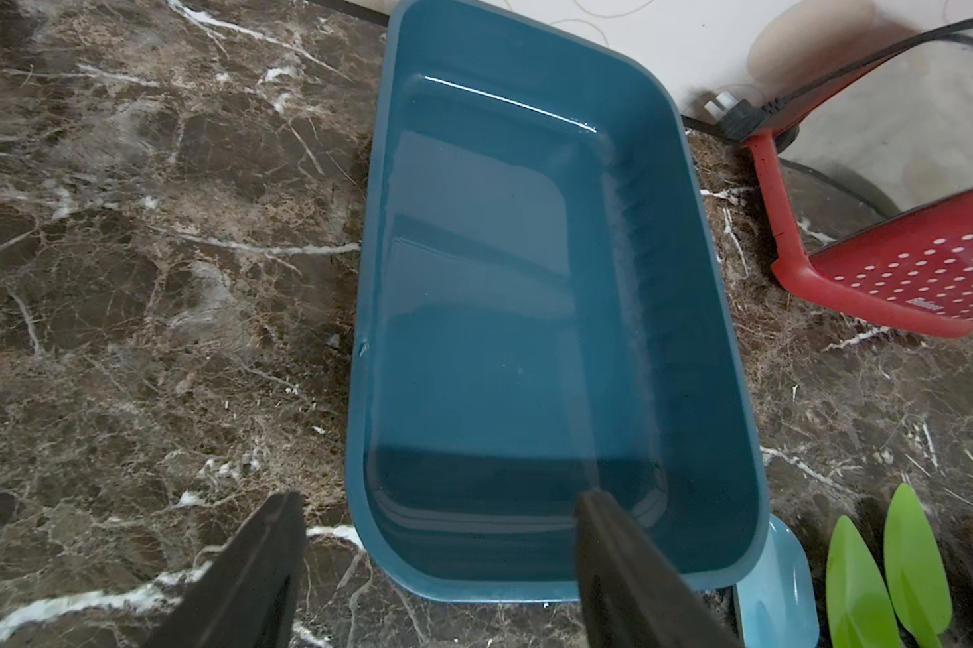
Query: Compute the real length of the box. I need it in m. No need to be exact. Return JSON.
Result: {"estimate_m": 0.36}
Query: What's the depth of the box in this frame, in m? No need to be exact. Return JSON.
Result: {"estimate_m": 0.32}
